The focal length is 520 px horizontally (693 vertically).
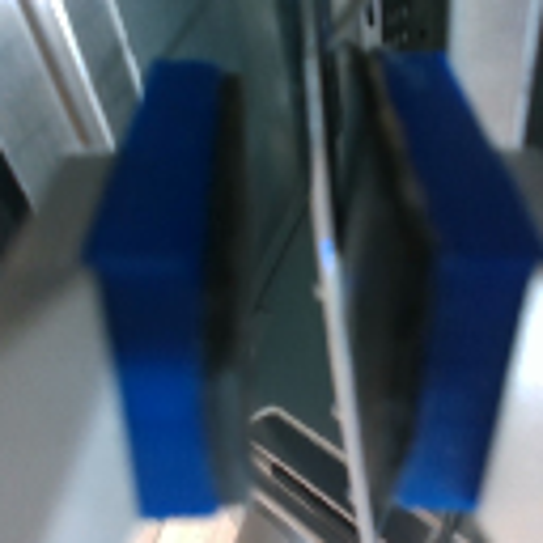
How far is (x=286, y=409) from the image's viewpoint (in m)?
0.18

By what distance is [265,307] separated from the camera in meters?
0.20

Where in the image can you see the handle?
(337, 277)

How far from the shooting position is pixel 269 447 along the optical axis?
18.3 centimetres

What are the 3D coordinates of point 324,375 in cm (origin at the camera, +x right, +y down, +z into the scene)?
(1.8, 2.7, 18.2)

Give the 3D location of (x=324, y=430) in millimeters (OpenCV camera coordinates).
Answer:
(17, 40, 174)

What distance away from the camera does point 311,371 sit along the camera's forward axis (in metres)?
0.18

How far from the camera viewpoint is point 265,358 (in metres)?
0.19

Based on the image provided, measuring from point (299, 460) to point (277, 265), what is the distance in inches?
2.26

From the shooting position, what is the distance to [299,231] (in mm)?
212

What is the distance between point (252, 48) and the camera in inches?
7.12

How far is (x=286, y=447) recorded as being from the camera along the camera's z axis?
179 millimetres

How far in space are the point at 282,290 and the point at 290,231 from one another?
22 mm
